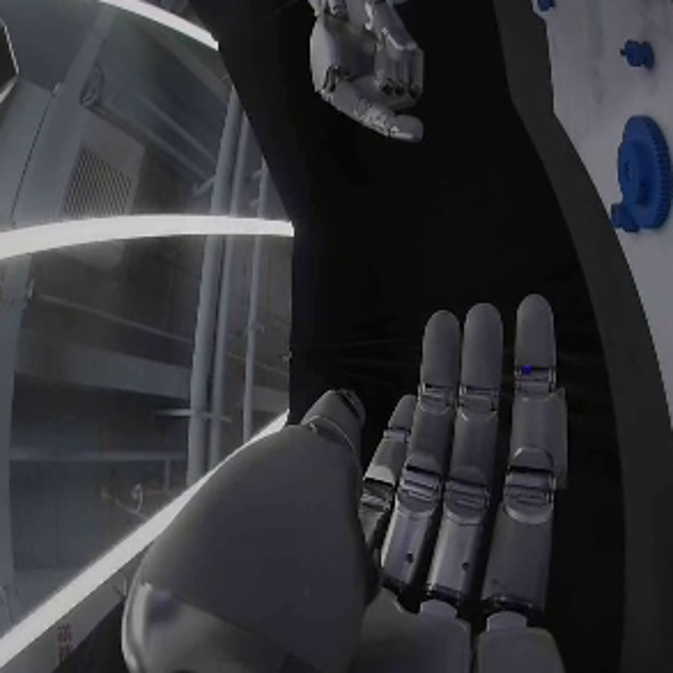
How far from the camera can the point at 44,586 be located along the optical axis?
1.21m

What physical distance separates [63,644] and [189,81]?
4.09 meters

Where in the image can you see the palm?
(451, 540)

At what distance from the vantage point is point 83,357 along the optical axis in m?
1.57

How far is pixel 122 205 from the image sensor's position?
2.15 metres

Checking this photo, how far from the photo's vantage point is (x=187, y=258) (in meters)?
2.51

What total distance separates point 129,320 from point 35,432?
36.52 inches

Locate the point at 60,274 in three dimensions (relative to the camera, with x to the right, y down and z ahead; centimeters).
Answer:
(-176.3, -40.7, 157.2)

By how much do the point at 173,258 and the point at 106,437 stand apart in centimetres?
125.9

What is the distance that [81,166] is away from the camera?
1.82 m

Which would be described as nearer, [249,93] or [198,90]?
[249,93]

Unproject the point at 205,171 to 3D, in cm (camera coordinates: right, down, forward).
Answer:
(-129.7, -140.4, 296.6)

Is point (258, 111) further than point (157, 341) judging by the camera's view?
No

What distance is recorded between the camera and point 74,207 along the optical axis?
5.808 ft

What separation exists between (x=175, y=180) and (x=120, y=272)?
1040 millimetres

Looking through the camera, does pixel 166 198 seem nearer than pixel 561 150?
No

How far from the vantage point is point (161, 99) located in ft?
8.16

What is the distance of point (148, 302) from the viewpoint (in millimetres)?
2155
